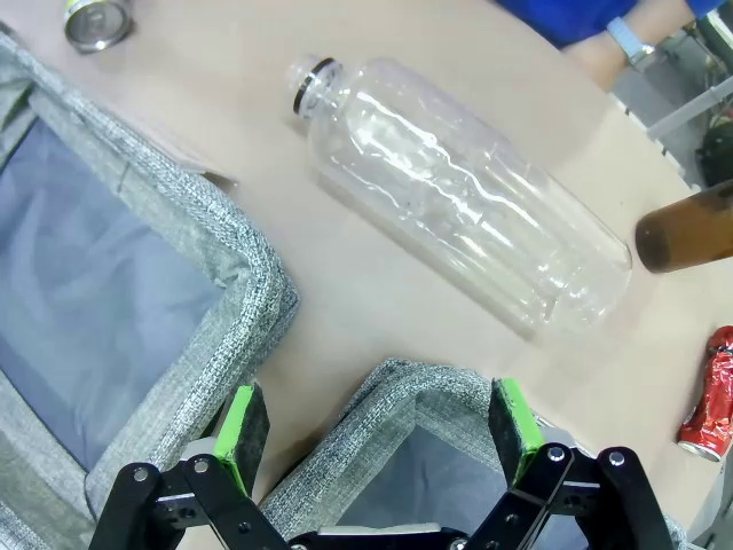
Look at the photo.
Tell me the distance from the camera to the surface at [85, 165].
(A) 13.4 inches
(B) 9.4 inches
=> (B)
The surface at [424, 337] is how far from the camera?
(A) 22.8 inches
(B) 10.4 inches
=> (B)
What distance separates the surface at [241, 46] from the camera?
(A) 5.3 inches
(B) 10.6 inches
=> (B)
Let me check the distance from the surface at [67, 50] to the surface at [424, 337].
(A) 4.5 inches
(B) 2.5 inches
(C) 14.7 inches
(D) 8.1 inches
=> (C)
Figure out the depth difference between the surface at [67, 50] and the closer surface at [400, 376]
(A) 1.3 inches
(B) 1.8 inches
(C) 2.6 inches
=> (C)
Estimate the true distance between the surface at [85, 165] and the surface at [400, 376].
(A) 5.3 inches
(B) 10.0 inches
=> (B)
